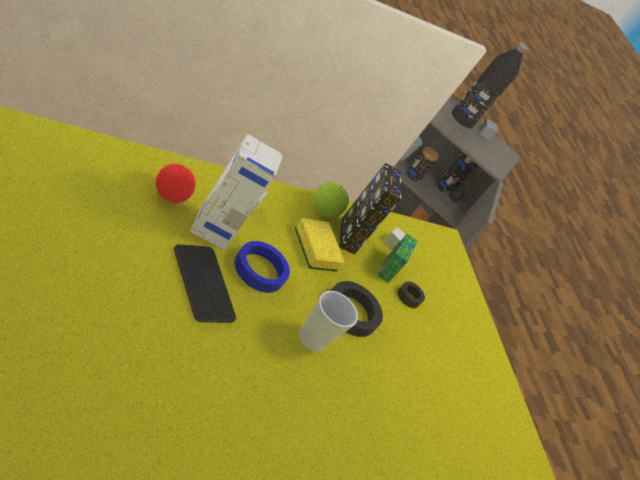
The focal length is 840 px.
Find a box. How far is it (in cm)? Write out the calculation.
Position in the image: (237, 192)
Opposite edges: (218, 181), (254, 204)
Span in the image = sqrt((254 - 218)**2 + (204 - 181)**2) = 43 px
Real span ~ 7.3 cm
Depth = focal length * real span / span in the image = 840 * 7.3 / 43 = 142.6 cm
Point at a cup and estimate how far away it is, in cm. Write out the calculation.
Position in the image: (322, 327)
Opposite edges: (303, 344), (348, 299)
Span in the image = sqrt((348 - 303)**2 + (344 - 299)**2) = 64 px
Real span ~ 11.1 cm
Depth = focal length * real span / span in the image = 840 * 11.1 / 64 = 145.7 cm
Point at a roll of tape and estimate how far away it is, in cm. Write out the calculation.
Position in the image: (253, 276)
Opposite edges: (240, 249), (283, 284)
Span in the image = sqrt((283 - 240)**2 + (284 - 249)**2) = 55 px
Real span ~ 10.0 cm
Depth = focal length * real span / span in the image = 840 * 10.0 / 55 = 152.7 cm
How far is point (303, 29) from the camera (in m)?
1.889
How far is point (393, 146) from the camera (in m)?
2.224
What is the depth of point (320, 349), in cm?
146.5
